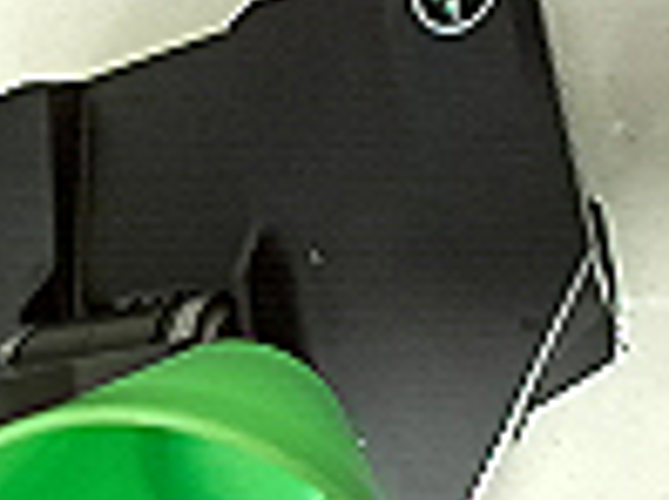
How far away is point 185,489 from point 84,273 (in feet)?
1.427

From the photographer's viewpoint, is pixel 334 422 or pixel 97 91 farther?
pixel 97 91

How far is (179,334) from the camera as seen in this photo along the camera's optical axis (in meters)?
0.400

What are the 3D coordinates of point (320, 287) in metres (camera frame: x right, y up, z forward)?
(-0.010, -0.026, 0.433)

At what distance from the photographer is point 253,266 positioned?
0.446m

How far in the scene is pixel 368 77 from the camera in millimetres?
445

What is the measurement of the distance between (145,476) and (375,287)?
0.914 feet

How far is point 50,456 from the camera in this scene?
13.4 centimetres

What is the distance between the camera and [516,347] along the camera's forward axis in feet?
1.320

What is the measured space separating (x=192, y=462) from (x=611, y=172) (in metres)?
0.432

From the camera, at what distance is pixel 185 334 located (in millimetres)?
400

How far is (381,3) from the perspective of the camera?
0.448 metres

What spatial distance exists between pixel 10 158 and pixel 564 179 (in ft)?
1.574

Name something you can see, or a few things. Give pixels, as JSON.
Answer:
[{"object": "bright green bowl", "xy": [131, 476]}]

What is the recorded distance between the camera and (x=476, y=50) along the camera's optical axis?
0.429 meters

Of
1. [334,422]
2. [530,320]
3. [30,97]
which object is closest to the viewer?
[334,422]

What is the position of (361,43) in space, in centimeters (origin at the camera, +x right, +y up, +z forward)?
(1.8, 14.8, 44.9)

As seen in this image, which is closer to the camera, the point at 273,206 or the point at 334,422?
the point at 334,422
